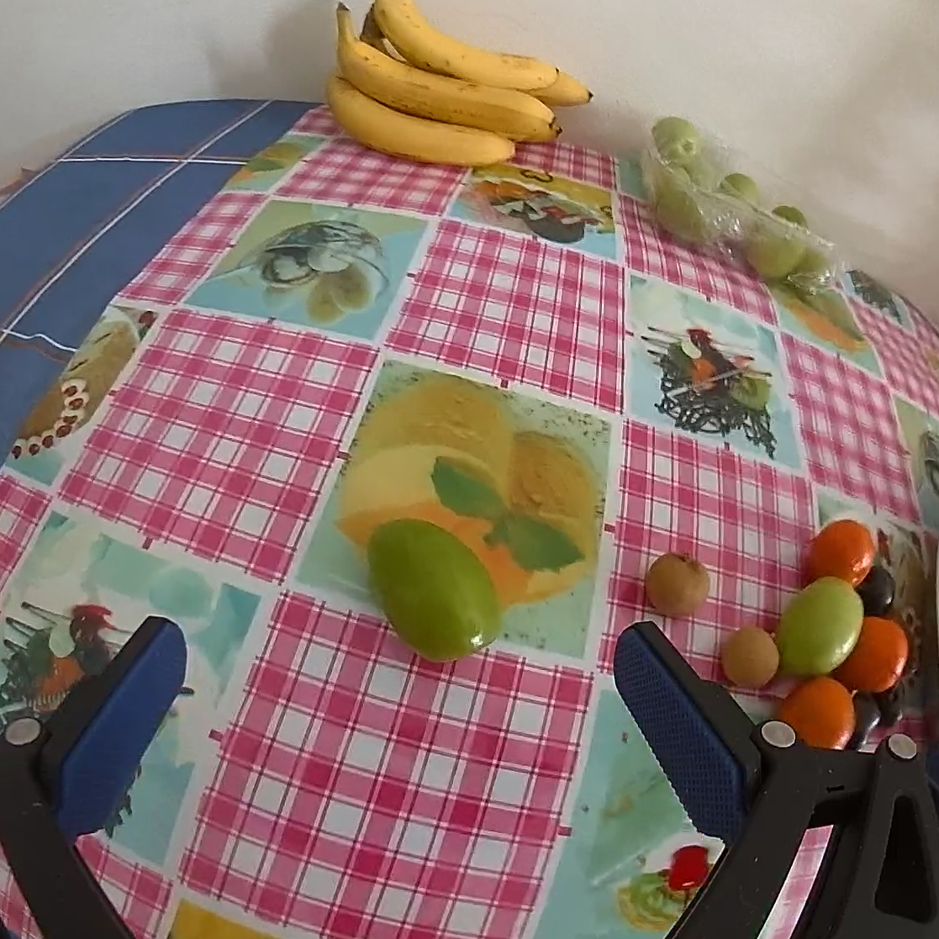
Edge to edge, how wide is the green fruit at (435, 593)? 0.037 meters
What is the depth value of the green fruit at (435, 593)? 0.161 meters
